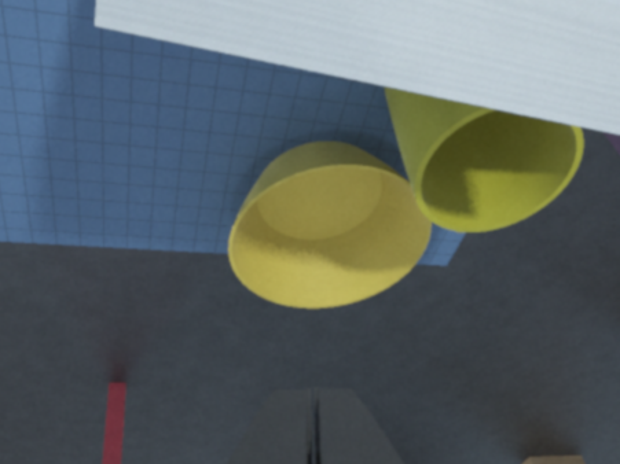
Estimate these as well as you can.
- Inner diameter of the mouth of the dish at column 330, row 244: 0.143 m
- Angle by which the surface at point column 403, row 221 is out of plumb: 23 degrees
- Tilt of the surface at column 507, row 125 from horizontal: 86 degrees
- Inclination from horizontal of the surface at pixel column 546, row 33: 0 degrees
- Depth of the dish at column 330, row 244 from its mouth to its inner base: 0.054 m
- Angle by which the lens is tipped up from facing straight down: 46 degrees
